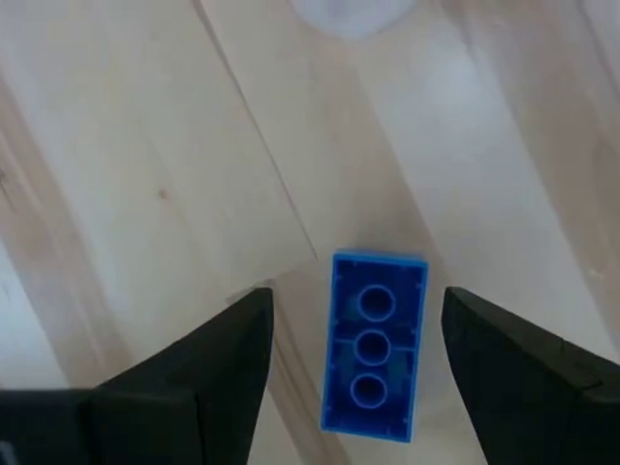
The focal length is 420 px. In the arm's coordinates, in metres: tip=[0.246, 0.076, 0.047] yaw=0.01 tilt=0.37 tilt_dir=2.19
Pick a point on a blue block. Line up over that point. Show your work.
Blue block: at (373, 341)
Spot straight below the gripper: (374, 284)
Offset right in the picture: about 0.000 m
Offset up in the picture: about -0.020 m
Picture right, in the arm's axes = (cos(yaw), sin(yaw)) = (cos(0.01), sin(0.01)) = (1.000, 0.010)
Picture up, in the arm's axes = (-sin(yaw), cos(yaw)) = (-0.010, 1.000)
Move = offset right * picture right + offset up * picture up = 0.000 * (1.000, 0.010) + (-0.020) * (-0.010, 1.000) = (0.000, -0.020) m
Target = tip + move = (0.246, 0.076) + (0.000, -0.020) = (0.246, 0.056) m
Distance to move = sqrt(0.000^2 + (-0.020)^2) = 0.02000 m
Already lined up (within 0.02 m)? 0.02000 >= 0.02, so no
